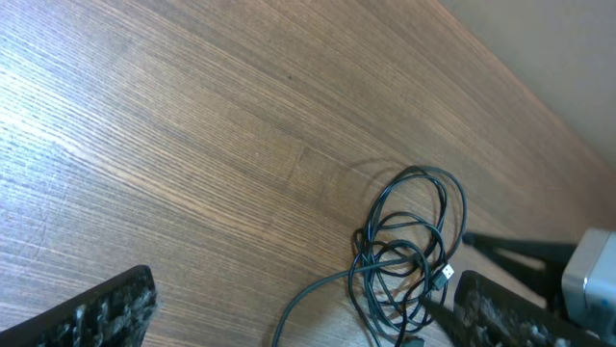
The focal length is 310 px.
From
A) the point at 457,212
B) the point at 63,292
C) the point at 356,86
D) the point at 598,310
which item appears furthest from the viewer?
the point at 457,212

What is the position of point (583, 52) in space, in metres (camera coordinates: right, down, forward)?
(0.375, -0.165, 0.420)

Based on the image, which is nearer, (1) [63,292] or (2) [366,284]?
(1) [63,292]

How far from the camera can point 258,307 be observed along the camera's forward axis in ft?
0.835

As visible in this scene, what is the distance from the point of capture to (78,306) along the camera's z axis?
0.217 feet

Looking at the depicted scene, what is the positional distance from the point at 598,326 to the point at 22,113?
354 millimetres

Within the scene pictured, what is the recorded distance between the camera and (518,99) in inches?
18.44

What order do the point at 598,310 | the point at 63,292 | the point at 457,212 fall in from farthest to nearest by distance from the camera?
the point at 457,212
the point at 63,292
the point at 598,310

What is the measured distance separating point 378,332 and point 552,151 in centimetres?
41.9

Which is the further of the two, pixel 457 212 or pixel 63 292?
pixel 457 212

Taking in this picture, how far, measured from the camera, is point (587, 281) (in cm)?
15.0

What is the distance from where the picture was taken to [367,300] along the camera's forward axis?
11.86 inches

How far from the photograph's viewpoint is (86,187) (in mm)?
213

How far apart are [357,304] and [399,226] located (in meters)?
0.092

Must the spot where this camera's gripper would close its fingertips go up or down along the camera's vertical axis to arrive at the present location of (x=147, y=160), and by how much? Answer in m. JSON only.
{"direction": "up", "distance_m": 0.044}

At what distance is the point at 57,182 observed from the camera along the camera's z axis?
0.206 m

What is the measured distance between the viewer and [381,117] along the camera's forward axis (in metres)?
0.341

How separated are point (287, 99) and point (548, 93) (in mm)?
457

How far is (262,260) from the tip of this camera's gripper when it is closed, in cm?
17.4

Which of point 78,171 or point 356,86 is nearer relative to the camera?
point 78,171

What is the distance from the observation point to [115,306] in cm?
7.6

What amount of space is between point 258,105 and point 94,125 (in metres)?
0.125

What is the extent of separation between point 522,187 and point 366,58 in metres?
0.299

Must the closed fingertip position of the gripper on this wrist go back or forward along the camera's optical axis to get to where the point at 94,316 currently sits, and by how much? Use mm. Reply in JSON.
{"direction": "back", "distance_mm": 26}

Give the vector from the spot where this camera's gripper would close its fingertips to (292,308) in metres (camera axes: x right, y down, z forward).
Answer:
(-0.013, 0.081, 0.171)

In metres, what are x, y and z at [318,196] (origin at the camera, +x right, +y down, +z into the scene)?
(0.009, 0.020, 0.293)

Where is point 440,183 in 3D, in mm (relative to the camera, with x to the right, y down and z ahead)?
(155, 11, 366)
